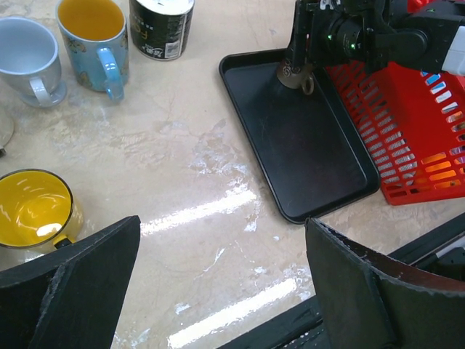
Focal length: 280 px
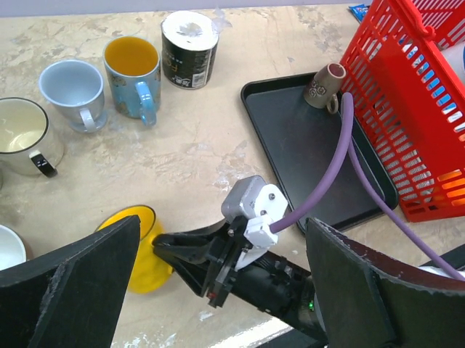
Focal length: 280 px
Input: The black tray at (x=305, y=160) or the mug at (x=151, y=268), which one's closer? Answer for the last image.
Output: mug
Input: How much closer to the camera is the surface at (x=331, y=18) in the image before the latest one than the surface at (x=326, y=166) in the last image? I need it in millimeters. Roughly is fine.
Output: 166
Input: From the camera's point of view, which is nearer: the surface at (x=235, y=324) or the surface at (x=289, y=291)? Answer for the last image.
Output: surface at (x=289, y=291)
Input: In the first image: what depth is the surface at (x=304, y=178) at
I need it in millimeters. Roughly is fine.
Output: 527
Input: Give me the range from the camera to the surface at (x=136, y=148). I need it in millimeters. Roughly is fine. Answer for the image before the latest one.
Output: 449
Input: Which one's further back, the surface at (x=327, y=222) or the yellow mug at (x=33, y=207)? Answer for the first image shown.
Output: surface at (x=327, y=222)
